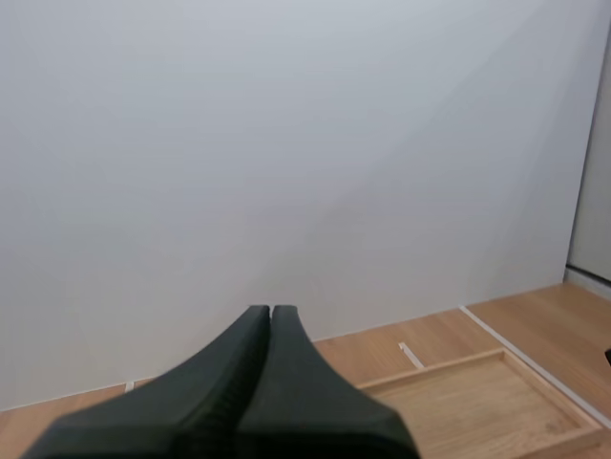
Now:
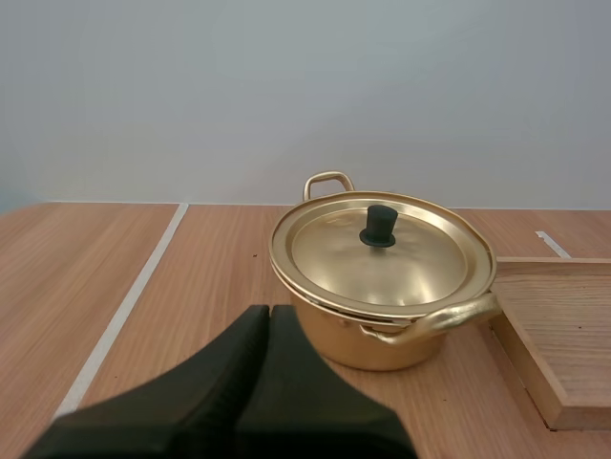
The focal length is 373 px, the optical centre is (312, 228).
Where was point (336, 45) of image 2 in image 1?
[230, 236]
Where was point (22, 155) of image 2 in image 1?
[23, 399]
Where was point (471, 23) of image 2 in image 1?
[309, 189]
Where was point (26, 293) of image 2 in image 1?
out of view
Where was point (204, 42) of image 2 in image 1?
[140, 271]
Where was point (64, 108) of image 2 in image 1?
[50, 353]
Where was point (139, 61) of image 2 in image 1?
[98, 301]
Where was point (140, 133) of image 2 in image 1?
[114, 343]
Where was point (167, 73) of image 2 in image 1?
[121, 299]
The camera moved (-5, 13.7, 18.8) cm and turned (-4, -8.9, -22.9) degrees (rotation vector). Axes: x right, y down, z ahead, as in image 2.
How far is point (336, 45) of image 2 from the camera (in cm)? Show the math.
Match in image 1: (230, 236)
Lens distortion: small
With the camera's turn undone = (230, 236) rotated by (4, 8.9, 22.9) degrees = (296, 190)
Shift in y = 190 - 45 = 145 px
Pixels from centre = 190 - 228 = -38 px
Depth = (focal length * move down - pixels from centre * move ahead) / shift = (373 * 13.7 - (-38) * 18.8) / 145 = (5110.1 - (-714.4)) / 145 = 5824.5 / 145 = 40.2 cm
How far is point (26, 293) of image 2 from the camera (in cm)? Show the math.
Match in image 1: out of view, so can't triangulate
Depth by eye ~ 33.4 cm
